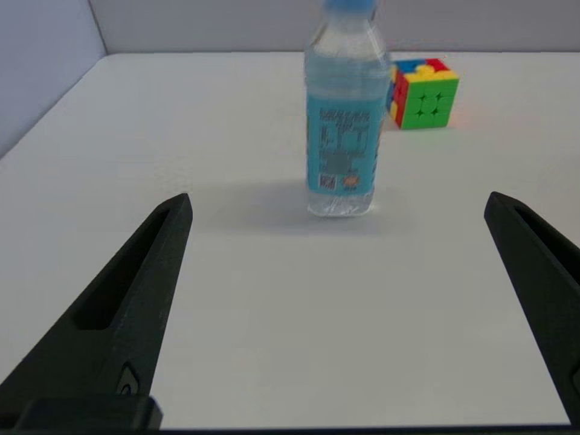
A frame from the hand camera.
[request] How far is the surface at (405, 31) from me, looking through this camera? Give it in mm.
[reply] 576 mm
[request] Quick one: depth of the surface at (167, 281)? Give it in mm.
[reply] 100 mm
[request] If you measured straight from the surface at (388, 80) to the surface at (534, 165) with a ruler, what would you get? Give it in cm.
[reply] 21.7 cm
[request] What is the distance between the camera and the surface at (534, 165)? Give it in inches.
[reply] 14.7 in
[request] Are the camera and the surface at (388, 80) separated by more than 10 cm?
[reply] yes
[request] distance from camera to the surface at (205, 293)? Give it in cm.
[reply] 28.0 cm
